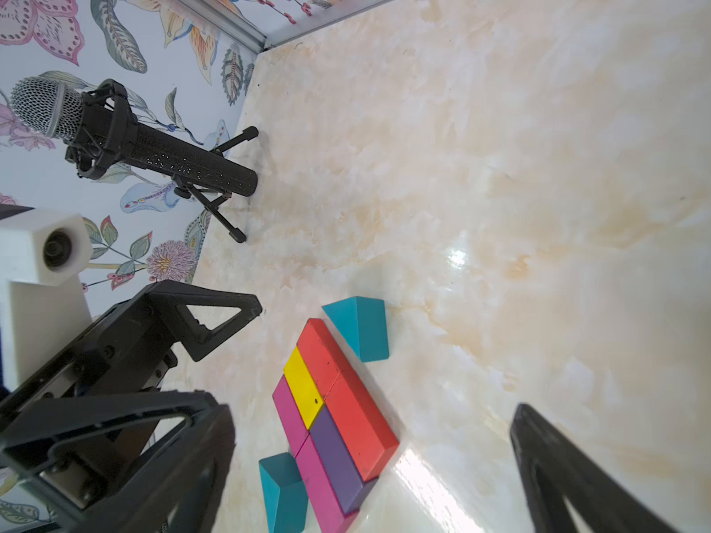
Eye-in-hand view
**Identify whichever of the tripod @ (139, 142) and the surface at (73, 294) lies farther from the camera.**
The tripod @ (139, 142)

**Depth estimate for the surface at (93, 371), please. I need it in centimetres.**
18.6 cm

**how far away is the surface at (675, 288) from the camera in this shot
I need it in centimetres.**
11.4 cm

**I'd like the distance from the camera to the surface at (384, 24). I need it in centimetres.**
28.1 cm

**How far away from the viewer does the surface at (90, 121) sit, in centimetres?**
29.9 cm

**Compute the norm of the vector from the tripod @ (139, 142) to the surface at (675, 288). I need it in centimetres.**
44.0 cm

